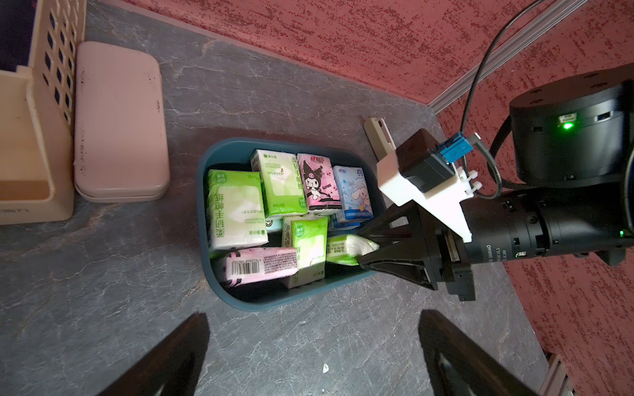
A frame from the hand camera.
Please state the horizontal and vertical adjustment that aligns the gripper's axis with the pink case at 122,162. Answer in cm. The in-plane displacement from the gripper axis to the pink case at 122,162 amounts to 17.9 cm left and 2.1 cm up.
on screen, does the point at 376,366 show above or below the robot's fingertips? The point at 376,366 appears below the robot's fingertips in the camera image.
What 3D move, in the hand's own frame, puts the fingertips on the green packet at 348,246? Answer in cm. In the end effector's frame, the offset from the fingertips to the green packet at 348,246 is 3.9 cm right, 7.4 cm down and 14.0 cm forward.
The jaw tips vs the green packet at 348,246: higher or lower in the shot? The jaw tips are lower in the shot.
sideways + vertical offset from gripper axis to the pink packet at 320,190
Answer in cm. To center the pink packet at 320,190 on the tool axis, the gripper moves 0.7 cm right and 3.2 cm down.
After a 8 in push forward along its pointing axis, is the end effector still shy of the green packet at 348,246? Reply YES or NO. NO
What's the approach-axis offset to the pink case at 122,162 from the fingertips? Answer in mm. Approx. 136 mm.
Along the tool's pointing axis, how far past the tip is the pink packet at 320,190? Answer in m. Estimated 0.191 m.
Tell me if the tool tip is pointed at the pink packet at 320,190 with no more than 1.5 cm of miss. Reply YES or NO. NO
